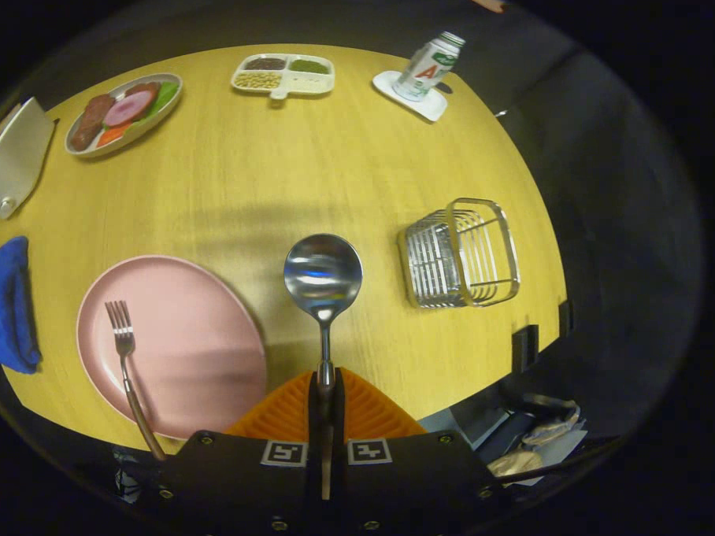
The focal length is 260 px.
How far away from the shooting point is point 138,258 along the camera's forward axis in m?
0.179

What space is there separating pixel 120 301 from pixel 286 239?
0.647 ft

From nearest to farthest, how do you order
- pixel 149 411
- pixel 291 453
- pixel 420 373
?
pixel 291 453 < pixel 149 411 < pixel 420 373

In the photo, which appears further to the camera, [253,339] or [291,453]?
[253,339]

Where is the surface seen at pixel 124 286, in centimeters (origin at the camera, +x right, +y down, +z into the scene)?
(-23.1, 2.0, 17.9)

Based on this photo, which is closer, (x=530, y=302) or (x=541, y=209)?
(x=530, y=302)

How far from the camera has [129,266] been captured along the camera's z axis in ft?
0.580

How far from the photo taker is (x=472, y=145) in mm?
411

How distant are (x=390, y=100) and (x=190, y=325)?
500 millimetres

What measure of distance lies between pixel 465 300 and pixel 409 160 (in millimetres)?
249

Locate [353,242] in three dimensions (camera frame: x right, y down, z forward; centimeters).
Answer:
(-0.4, -3.2, 28.5)

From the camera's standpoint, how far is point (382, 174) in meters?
0.319

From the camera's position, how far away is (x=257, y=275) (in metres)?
0.244

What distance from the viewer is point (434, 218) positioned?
0.243m

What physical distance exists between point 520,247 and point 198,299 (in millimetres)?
481

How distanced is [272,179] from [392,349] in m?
0.261

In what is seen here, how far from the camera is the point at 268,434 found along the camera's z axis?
0.237 feet

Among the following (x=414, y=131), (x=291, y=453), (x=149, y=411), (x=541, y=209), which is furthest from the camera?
(x=541, y=209)

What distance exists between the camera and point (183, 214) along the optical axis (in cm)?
22.8

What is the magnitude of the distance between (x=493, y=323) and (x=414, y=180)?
0.260 m

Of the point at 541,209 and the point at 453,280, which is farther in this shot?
the point at 541,209

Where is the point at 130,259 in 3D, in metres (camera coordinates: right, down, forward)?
(-0.212, -0.011, 0.174)

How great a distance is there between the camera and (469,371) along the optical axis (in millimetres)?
311
